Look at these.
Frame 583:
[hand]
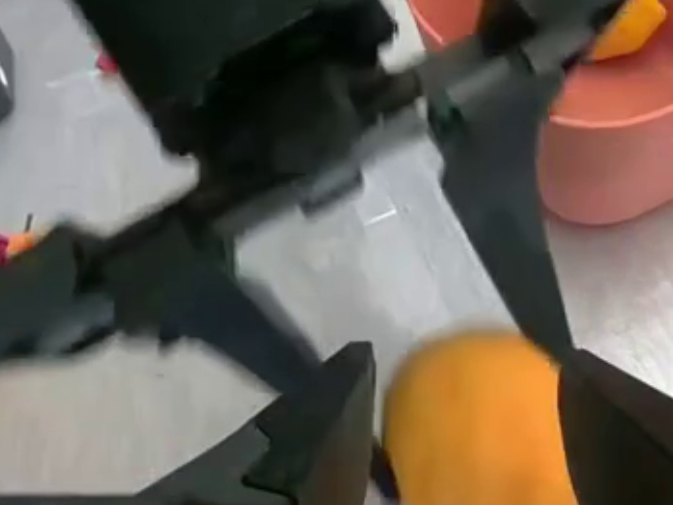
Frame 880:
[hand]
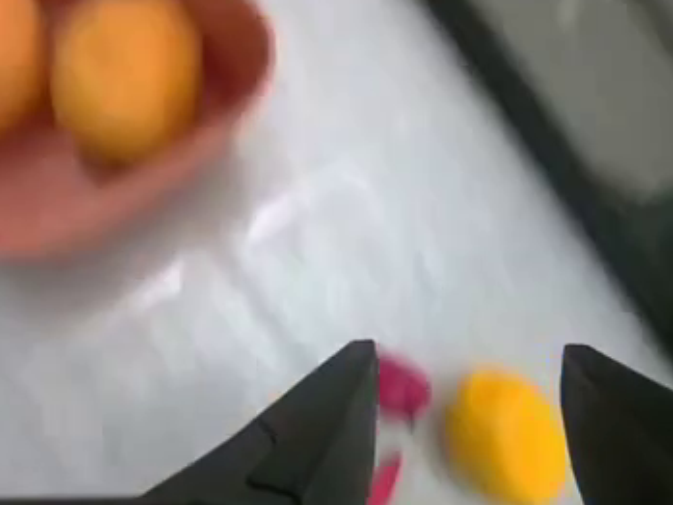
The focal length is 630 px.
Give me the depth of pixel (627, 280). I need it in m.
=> 0.325 m
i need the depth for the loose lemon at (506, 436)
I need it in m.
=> 0.263 m
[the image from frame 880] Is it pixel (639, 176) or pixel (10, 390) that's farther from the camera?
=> pixel (639, 176)
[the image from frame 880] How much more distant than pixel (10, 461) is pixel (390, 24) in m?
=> 0.078 m
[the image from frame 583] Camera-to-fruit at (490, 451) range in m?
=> 0.135 m
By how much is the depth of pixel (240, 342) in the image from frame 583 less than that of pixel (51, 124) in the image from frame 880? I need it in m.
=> 0.136 m
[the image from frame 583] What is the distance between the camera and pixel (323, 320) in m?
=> 0.294 m
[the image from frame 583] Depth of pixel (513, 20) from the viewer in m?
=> 0.145 m
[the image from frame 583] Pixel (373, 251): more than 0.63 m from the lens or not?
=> no
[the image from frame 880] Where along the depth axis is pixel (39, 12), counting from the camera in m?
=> 0.263 m
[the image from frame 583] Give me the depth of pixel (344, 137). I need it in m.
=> 0.150 m
